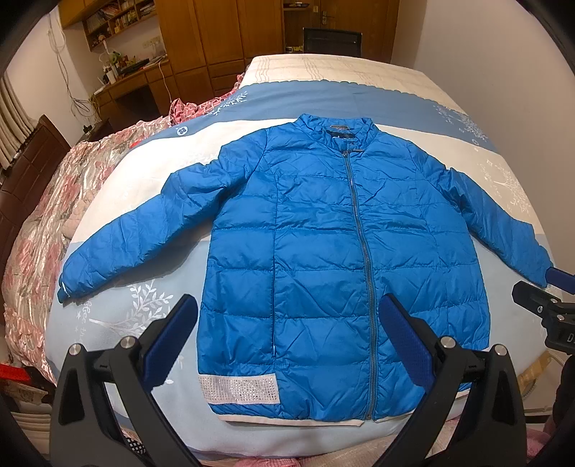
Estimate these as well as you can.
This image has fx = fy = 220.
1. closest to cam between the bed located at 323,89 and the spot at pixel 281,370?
the spot at pixel 281,370
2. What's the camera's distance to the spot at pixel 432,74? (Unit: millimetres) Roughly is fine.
1313 mm
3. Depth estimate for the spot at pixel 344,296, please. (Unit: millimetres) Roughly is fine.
268 mm
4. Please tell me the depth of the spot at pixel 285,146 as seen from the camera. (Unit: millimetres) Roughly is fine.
427 mm
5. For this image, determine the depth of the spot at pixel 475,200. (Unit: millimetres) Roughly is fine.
344 mm
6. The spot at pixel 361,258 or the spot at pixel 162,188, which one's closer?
the spot at pixel 361,258
